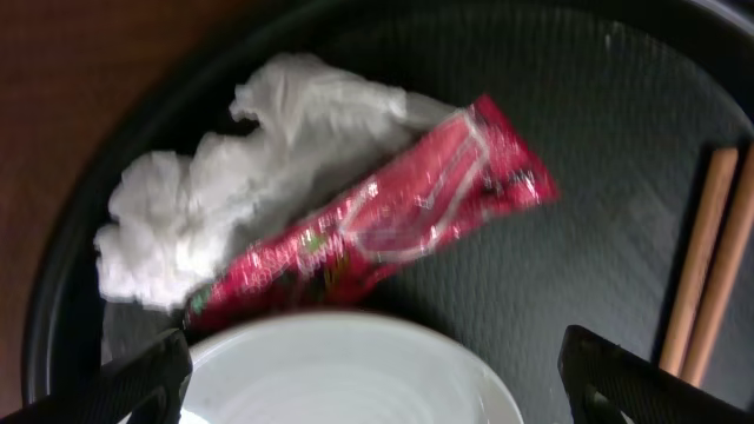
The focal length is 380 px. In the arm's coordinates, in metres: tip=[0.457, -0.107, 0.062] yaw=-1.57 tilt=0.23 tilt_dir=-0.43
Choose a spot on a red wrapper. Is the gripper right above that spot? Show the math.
Red wrapper: at (469, 176)
Going straight down, the gripper lands at: (362, 268)
Gap right in the image ≈ 0.035 m
Gap up in the image ≈ 0.037 m
Image right, in the arm's axes = (cos(yaw), sin(yaw)) = (cos(-1.57), sin(-1.57)) = (0.001, -1.000)
Image up, in the arm's axes = (-sin(yaw), cos(yaw)) = (1.000, 0.001)
Move = gap right × image right + gap up × image up = 0.035 × (0.001, -1.000) + 0.037 × (1.000, 0.001) = (0.037, -0.035) m
New position = tip + move = (0.457, -0.107) + (0.037, -0.035) = (0.494, -0.142) m
Length of the move = √(0.037² + (-0.035)²) = 0.051 m
Lined up (within 0.02 m)? 0.051 ≥ 0.02, so no
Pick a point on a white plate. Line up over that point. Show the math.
White plate: at (323, 366)
Going straight down, the gripper lands at: (362, 268)
Gap right in the image ≈ -0.017 m
Gap up in the image ≈ -0.049 m
Image right, in the arm's axes = (cos(yaw), sin(yaw)) = (cos(-1.57), sin(-1.57)) = (0.001, -1.000)
Image up, in the arm's axes = (-sin(yaw), cos(yaw)) = (1.000, 0.001)
Move = gap right × image right + gap up × image up = -0.017 × (0.001, -1.000) + (-0.049) × (1.000, 0.001) = (-0.049, 0.017) m
New position = tip + move = (0.457, -0.107) + (-0.049, 0.017) = (0.408, -0.090) m
Length of the move = √((-0.049)² + 0.017²) = 0.052 m
Lined up already (within 0.02 m)? 0.052 ≥ 0.02, so no
